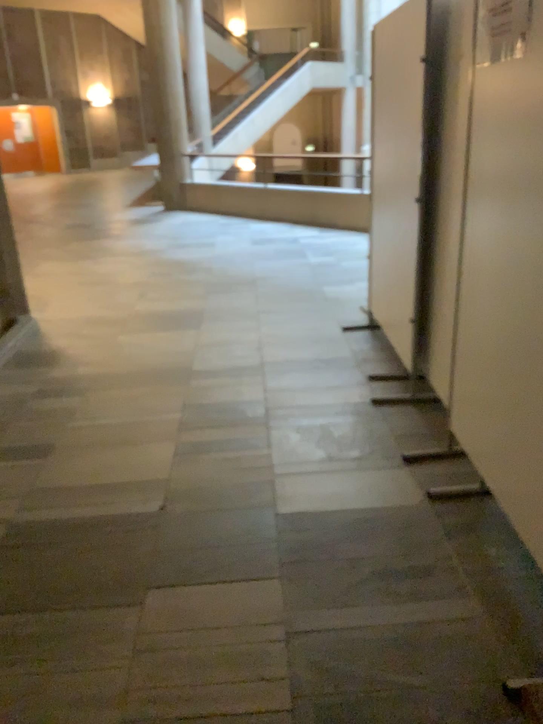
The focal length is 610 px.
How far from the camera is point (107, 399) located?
11.4 feet

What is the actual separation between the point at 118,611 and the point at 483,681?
1.11 meters

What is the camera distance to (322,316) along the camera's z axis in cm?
467

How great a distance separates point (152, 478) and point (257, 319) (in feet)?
7.15

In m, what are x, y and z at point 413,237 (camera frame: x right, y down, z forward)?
(0.69, -0.60, 3.02)

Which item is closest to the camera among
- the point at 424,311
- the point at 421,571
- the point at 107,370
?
the point at 421,571

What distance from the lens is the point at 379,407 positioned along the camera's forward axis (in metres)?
3.21

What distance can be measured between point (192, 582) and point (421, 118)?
2.22 metres

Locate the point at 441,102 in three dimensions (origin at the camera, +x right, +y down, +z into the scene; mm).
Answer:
(736, -1126, 2664)

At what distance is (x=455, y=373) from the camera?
2.53 meters

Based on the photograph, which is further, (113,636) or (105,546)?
(105,546)

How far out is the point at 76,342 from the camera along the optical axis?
438 cm

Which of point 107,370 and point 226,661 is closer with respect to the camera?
point 226,661

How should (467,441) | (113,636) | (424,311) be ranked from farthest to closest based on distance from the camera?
(424,311) > (467,441) > (113,636)

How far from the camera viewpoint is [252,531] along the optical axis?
2.31 m

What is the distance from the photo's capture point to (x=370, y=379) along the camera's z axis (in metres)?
3.56

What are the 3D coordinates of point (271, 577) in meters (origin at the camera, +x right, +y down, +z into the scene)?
(0.00, 0.74, 2.07)

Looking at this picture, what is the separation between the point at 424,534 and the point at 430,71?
6.61 ft

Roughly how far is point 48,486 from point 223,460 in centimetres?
77

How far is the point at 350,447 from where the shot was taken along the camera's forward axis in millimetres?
2855

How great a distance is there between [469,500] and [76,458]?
1.78m

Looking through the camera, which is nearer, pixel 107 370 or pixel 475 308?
pixel 475 308

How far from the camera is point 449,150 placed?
2529 mm
